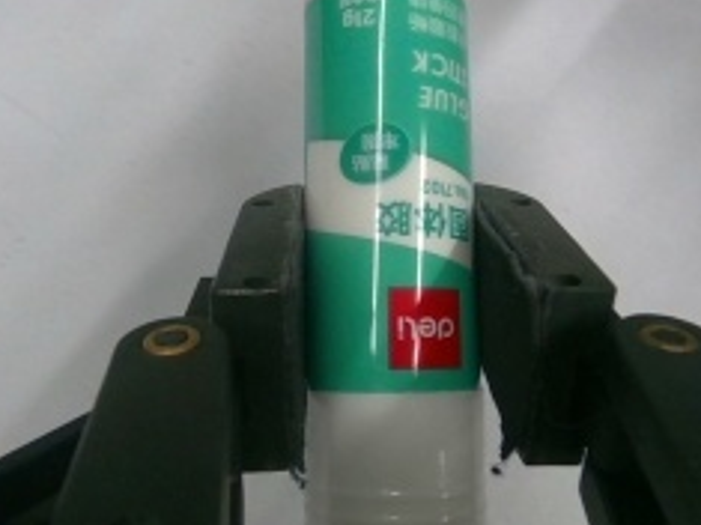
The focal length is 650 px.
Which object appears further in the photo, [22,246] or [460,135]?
[22,246]

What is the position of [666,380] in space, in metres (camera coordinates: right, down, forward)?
(0.032, 0.012, 0.065)

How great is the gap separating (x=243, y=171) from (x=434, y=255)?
7.9 centimetres

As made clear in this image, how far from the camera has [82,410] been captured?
0.139 metres

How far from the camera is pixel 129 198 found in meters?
0.148

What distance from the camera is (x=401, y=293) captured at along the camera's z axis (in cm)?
8.2

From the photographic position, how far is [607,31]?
16.5 centimetres

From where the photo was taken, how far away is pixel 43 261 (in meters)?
0.144

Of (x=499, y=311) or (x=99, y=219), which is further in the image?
(x=99, y=219)

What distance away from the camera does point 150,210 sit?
5.82 inches

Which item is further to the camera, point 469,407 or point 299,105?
point 299,105

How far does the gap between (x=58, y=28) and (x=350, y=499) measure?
13.1cm

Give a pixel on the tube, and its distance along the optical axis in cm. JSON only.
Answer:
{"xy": [389, 269], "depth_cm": 8.2}

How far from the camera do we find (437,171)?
3.32 inches

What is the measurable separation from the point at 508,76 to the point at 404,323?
0.100 m

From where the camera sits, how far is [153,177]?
0.149 meters

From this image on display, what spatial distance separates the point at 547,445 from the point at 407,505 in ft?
0.061

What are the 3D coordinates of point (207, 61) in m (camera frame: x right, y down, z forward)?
(-0.034, -0.048, 0.155)
